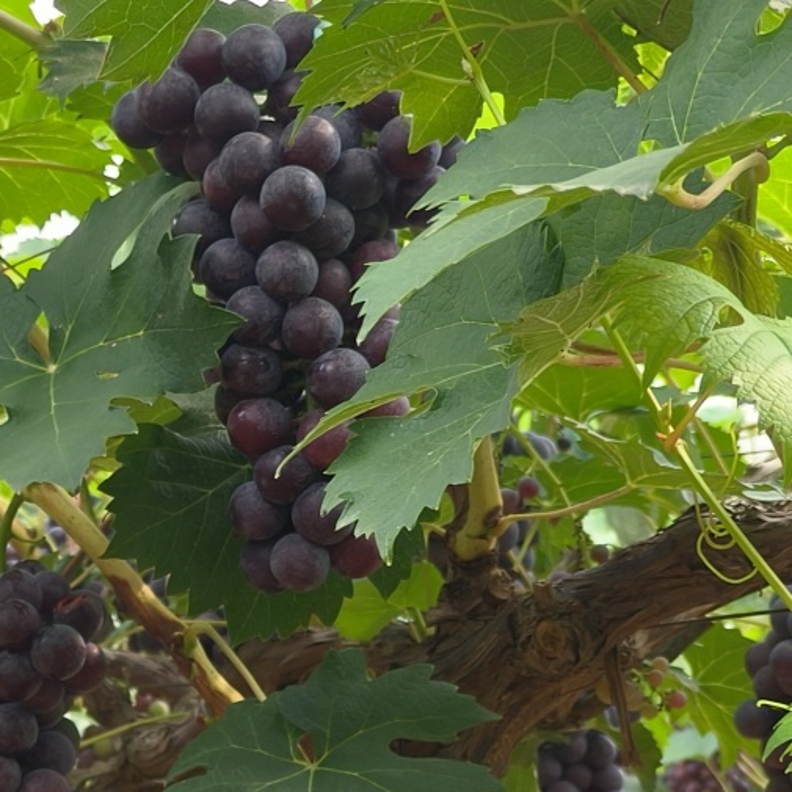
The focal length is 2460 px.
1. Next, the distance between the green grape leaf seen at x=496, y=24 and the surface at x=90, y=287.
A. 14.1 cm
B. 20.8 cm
B. 20.8 cm
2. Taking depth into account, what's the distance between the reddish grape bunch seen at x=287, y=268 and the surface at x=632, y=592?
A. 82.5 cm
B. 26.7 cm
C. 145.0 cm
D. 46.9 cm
B. 26.7 cm
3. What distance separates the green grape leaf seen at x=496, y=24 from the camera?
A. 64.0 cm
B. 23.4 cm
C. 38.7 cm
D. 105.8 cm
D. 105.8 cm
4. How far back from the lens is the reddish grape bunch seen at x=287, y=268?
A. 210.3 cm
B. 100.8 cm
B. 100.8 cm
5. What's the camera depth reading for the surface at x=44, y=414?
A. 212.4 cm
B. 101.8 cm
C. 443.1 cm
B. 101.8 cm
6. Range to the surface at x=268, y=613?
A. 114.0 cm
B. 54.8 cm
A. 114.0 cm
